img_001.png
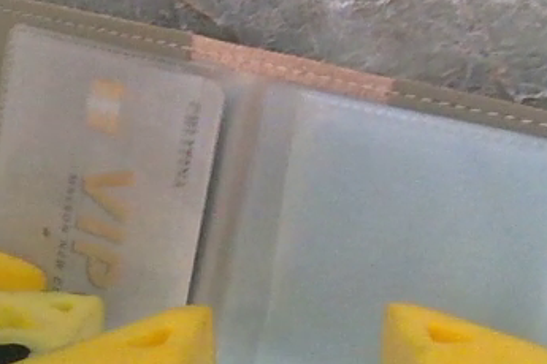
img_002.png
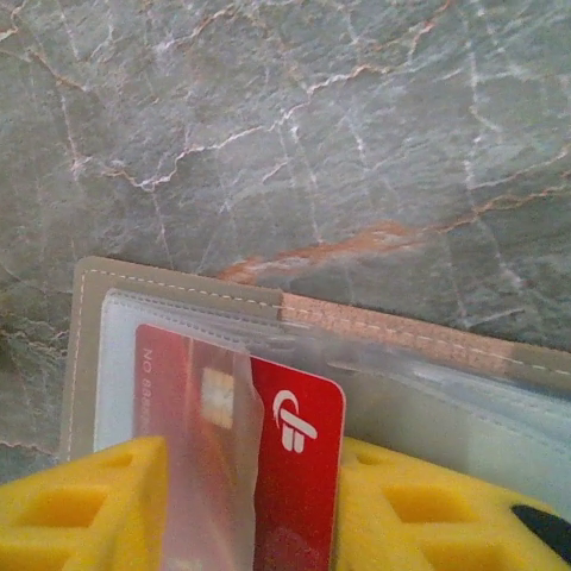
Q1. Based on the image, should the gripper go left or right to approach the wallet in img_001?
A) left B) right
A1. A

